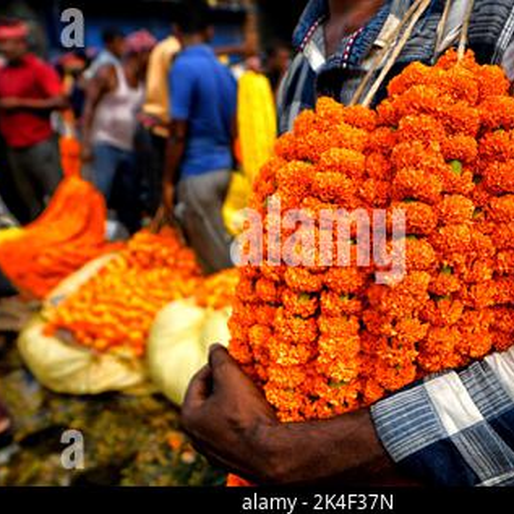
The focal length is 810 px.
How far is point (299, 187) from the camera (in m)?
1.394
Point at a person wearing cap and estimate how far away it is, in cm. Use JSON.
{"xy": [28, 115], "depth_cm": 478.9}
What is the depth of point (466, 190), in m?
1.341
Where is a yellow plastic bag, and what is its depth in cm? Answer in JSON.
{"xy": [75, 357], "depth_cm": 320.2}
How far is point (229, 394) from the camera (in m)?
1.439
